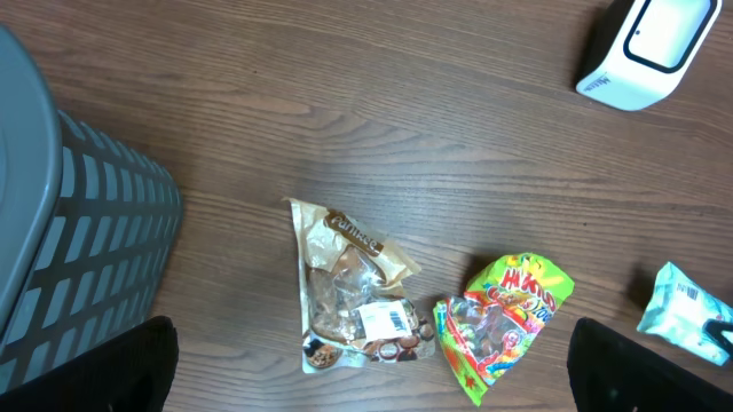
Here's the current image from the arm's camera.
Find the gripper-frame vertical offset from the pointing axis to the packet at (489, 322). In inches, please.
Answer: The gripper's vertical error to the packet at (489, 322), expressed in its own frame, is 8.5 inches down.
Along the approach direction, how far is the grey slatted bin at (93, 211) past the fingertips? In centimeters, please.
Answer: In the pointing direction, the distance still to close between the jaws and the grey slatted bin at (93, 211) is 12.2 centimeters.
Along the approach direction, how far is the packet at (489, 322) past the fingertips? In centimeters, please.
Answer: In the pointing direction, the distance still to close between the jaws and the packet at (489, 322) is 23.5 centimeters.
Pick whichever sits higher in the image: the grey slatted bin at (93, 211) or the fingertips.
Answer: In the image, the grey slatted bin at (93, 211) appears higher than the fingertips.
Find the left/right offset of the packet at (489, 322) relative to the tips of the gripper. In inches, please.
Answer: To be in line with the packet at (489, 322), the fingertips should slide 5.1 inches to the right.
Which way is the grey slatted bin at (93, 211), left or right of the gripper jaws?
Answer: The side of the gripper that the grey slatted bin at (93, 211) is on is the left.
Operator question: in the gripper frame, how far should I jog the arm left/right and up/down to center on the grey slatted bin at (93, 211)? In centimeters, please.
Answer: The alignment correction needed for the grey slatted bin at (93, 211) in the tool frame is 16.1 centimeters to the left and 2.5 centimeters down.
